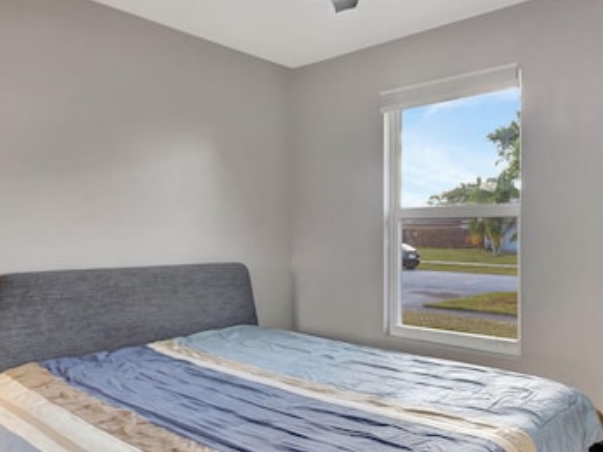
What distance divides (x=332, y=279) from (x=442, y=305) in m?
0.85

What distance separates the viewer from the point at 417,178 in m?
3.37

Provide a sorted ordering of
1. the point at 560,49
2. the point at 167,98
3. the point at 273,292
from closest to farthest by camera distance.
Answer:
the point at 560,49, the point at 167,98, the point at 273,292

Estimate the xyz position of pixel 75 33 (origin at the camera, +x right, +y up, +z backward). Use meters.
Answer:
(-1.23, 1.06, -2.93)

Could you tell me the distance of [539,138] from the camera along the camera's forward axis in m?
2.69

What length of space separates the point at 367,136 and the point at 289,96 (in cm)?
86

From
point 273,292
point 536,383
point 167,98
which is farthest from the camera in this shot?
point 273,292

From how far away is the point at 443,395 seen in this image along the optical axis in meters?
1.97

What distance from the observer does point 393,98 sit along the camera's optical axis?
3.38m

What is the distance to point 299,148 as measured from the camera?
3.98 meters

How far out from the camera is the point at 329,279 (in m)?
3.77

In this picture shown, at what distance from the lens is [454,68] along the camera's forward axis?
3.06 metres

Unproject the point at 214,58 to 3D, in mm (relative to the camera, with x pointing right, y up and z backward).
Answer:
(-581, 1154, -3568)

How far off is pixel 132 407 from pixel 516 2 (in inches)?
109

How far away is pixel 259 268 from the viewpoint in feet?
12.6

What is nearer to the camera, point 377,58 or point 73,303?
point 73,303

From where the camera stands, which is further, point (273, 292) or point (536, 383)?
point (273, 292)

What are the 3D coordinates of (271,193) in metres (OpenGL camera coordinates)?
(-0.21, 0.25, -3.94)

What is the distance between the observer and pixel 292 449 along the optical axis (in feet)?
5.09

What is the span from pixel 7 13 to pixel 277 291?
2384 millimetres

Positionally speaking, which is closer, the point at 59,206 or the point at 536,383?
the point at 536,383

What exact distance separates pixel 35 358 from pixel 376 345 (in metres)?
2.00

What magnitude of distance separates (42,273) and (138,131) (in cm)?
99
